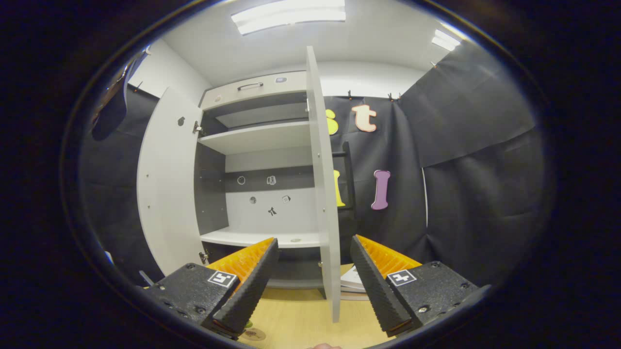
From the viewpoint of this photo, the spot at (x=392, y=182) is 37 inches away.
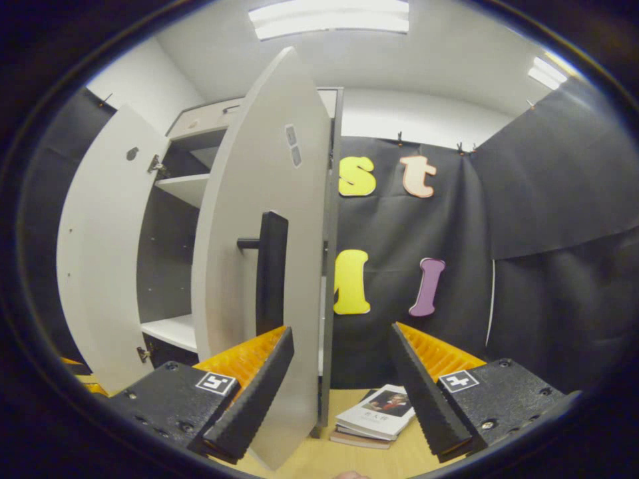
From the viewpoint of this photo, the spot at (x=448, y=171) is 36 inches away.
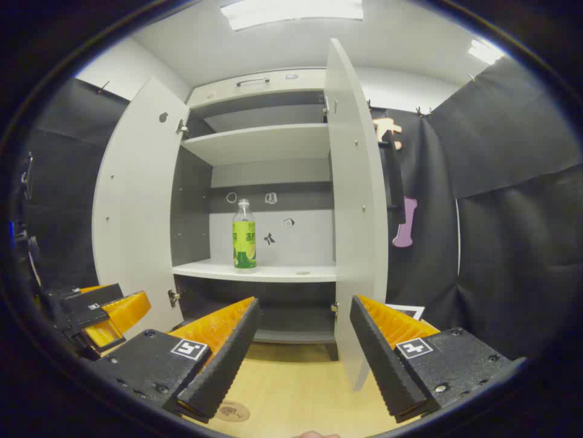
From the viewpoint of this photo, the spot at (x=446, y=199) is 32 inches away.
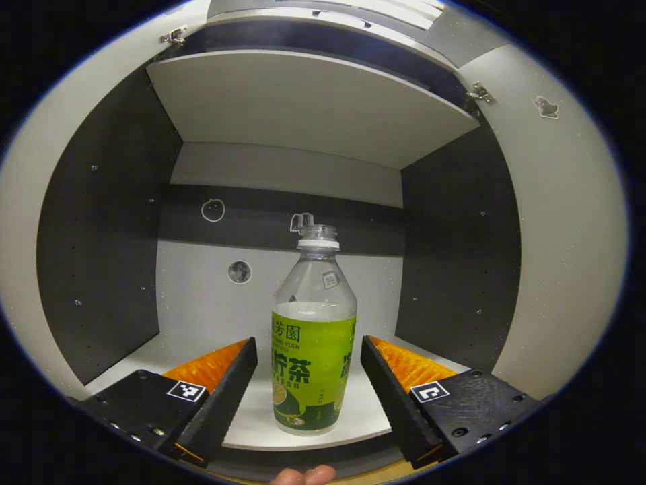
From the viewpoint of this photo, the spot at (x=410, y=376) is 3 inches away.
